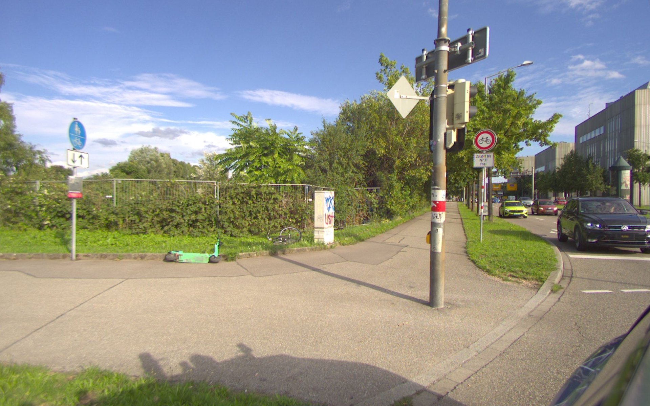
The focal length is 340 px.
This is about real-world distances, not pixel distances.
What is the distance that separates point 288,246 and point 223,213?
3.87 m

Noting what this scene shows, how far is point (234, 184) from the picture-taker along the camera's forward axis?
41.0 ft

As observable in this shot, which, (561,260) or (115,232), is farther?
(115,232)

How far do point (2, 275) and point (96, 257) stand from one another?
5.24 ft

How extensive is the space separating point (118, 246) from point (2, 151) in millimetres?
25664

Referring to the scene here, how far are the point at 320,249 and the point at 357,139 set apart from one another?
7747 millimetres

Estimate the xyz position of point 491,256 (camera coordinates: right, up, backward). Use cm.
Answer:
(422, -135, -829)

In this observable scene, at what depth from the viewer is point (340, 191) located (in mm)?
15451

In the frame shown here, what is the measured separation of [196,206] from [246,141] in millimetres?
3854

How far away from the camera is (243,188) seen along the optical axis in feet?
40.1

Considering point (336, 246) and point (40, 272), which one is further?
point (336, 246)

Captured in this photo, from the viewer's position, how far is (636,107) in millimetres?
70677

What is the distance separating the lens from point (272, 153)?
14.3 metres

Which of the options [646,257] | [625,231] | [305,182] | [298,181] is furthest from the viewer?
[305,182]

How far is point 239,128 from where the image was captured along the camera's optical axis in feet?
45.6

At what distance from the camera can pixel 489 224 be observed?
17168 mm

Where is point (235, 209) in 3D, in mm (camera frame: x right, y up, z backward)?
(-3054, -365, -12051)

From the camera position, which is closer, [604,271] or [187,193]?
[604,271]

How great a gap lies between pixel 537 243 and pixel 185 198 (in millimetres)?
11461

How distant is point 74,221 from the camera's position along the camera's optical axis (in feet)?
38.6

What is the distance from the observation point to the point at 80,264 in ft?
21.6

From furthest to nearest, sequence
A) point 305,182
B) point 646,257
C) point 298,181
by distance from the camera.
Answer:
point 305,182, point 298,181, point 646,257

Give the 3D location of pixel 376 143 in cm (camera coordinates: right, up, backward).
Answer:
(267, 251, -1592)
